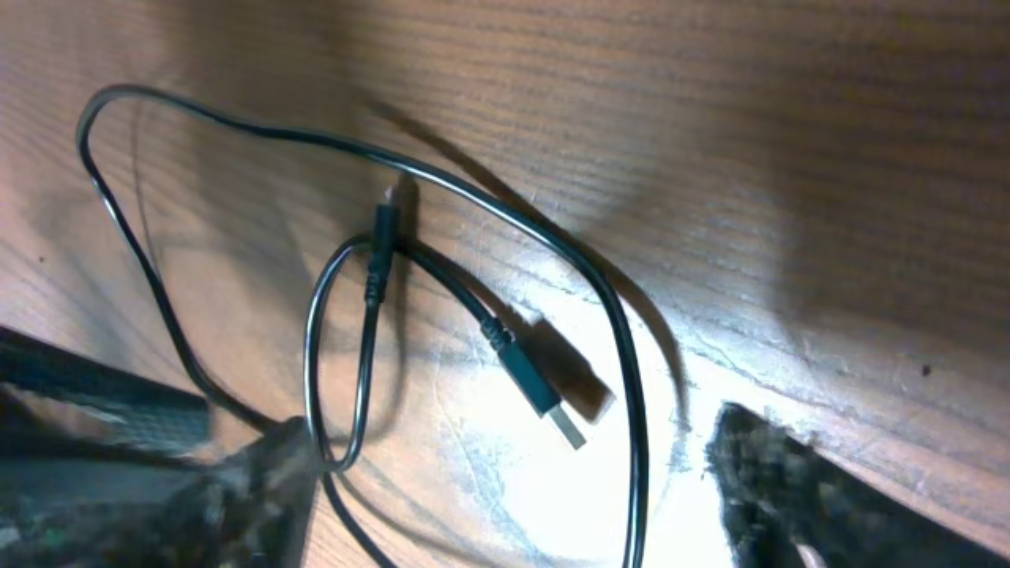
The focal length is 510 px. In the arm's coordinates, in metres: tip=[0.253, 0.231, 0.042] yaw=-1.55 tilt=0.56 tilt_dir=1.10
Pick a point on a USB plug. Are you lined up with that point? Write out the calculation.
USB plug: at (532, 379)
Where the gripper would land: (595, 379)
Error right in the image ≈ -0.014 m
Error up in the image ≈ 0.000 m
Image right, in the arm's axes = (cos(yaw), sin(yaw)) = (cos(-1.55), sin(-1.55)) = (0.021, -1.000)
Image up, in the arm's axes = (-sin(yaw), cos(yaw)) = (1.000, 0.021)
Move = error right × image right + error up × image up = -0.014 × (0.021, -1.000) + 0.000 × (1.000, 0.021) = (0.000, 0.014) m
New position = tip + move = (0.253, 0.231) + (0.000, 0.014) = (0.253, 0.245) m
Length of the move = √(0.000² + 0.014²) = 0.014 m
Lined up (within 0.02 m)? 0.014 < 0.02, so yes
